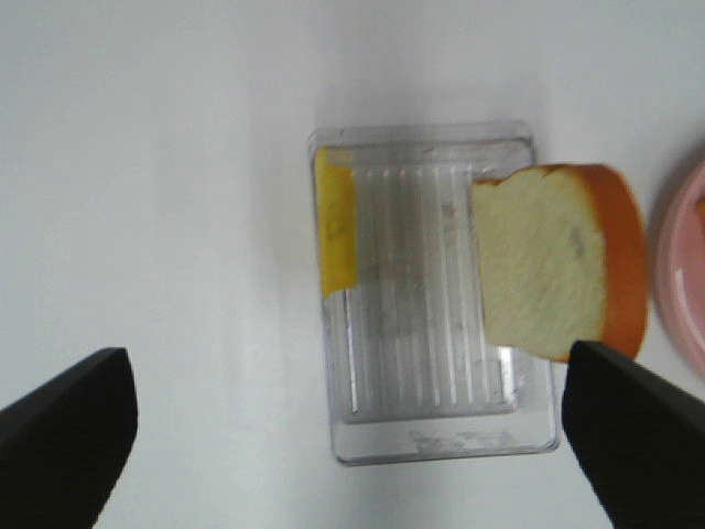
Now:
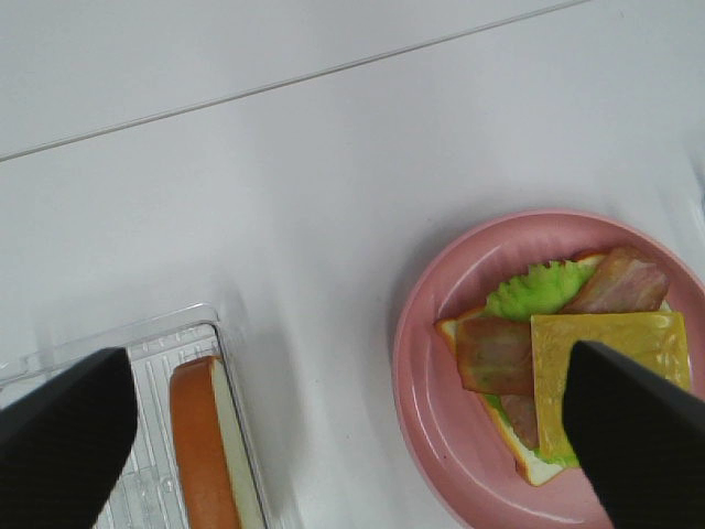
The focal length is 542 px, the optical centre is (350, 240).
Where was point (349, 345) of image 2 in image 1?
hidden
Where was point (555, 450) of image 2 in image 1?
out of view
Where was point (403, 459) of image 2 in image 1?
hidden
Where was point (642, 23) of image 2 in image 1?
out of view
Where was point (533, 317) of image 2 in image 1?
out of view
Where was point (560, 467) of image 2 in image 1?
out of view
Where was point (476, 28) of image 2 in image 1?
out of view
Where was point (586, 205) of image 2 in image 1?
out of view
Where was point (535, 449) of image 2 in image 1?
out of view
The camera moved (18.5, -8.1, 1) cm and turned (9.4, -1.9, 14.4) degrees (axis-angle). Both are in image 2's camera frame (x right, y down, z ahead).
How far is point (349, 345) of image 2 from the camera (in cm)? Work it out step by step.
Same point in image 1: hidden, so can't triangulate
Depth by eye ≈ 36.2 cm
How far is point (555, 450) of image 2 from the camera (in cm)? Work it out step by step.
Same point in image 1: out of view, so can't triangulate
Depth by eye ≈ 32.0 cm
